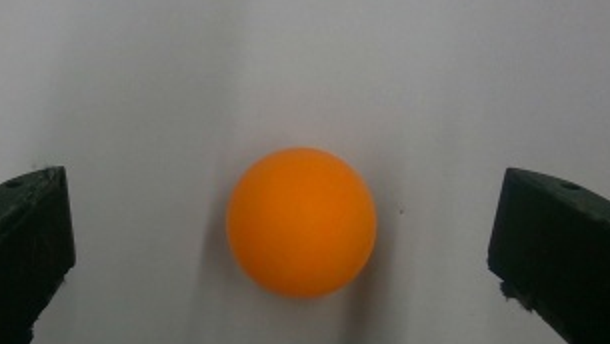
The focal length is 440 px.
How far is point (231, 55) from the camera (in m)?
0.155
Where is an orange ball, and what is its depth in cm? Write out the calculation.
Position in the image: (301, 221)
Endpoints: (227, 223), (377, 223)
Size in pixels = 377 - 227 = 150 px
Physical size ≈ 3.9 cm
Distance from the camera = focal length * physical size / size in pixels = 440 * 3.9 / 150 = 11.4 cm
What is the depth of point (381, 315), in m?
0.134
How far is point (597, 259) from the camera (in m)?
0.069
